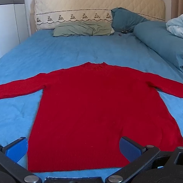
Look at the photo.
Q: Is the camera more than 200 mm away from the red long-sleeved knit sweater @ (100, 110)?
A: Yes
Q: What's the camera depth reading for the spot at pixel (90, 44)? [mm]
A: 1102 mm
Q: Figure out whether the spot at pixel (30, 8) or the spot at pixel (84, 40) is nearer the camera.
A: The spot at pixel (84, 40)
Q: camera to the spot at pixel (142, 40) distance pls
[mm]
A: 1173 mm
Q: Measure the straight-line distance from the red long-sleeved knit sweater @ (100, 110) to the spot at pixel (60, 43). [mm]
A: 904 mm
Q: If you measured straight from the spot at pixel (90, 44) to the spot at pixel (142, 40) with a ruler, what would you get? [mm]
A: 482 mm
